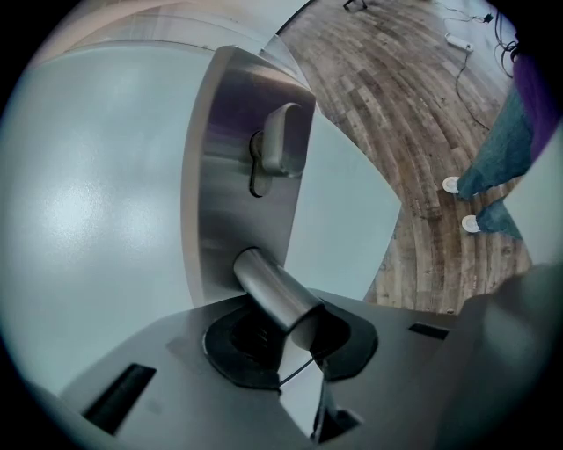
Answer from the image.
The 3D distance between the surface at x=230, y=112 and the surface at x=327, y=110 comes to 1.575 meters.
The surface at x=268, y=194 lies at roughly 0.086 meters from the camera.
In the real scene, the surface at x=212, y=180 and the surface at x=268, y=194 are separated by 0.036 meters, point to point.
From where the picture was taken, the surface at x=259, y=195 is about 0.084 meters away.
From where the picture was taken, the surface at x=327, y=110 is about 1.078 meters away.
